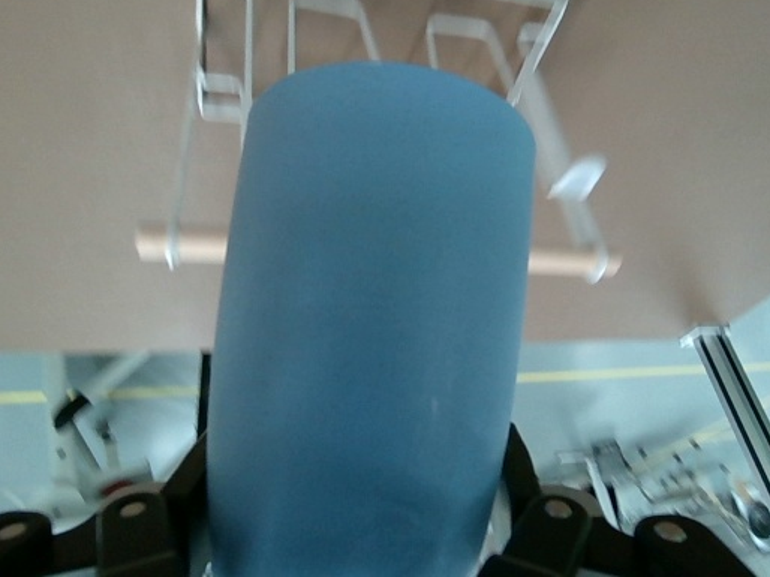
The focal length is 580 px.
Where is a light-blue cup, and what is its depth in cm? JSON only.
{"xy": [373, 307], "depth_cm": 10.3}
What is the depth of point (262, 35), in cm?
37.3
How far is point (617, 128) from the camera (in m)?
0.50
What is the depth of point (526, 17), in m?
0.39
